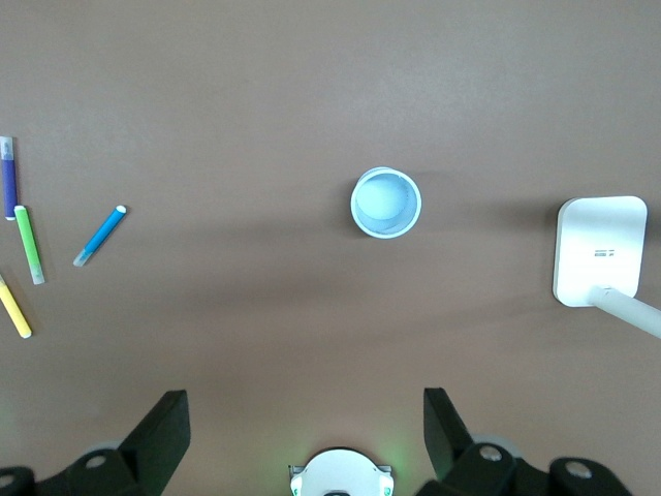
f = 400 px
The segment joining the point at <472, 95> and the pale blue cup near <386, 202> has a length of 193 millimetres.
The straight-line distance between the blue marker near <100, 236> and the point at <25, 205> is 139 millimetres.
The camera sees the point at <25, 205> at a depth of 648 millimetres.
